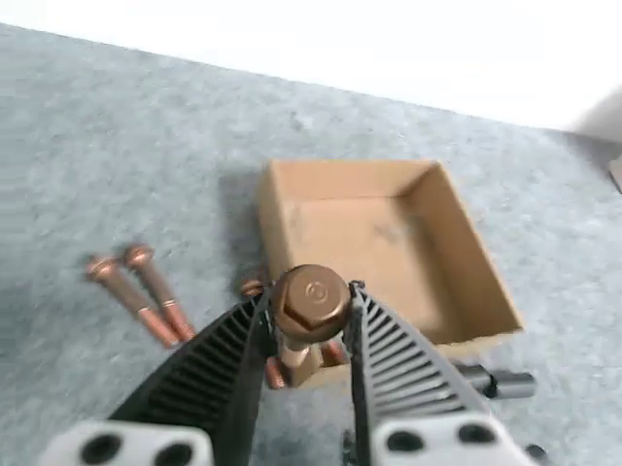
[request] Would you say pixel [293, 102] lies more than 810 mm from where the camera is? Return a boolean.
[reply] false
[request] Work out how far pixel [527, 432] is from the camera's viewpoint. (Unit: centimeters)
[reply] Roughly 31.4 cm from the viewpoint.
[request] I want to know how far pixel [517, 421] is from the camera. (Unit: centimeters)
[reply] About 31.7 cm from the camera.
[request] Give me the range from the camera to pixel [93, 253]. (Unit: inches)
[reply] Around 11.8 in.
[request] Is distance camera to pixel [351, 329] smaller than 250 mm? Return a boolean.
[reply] true
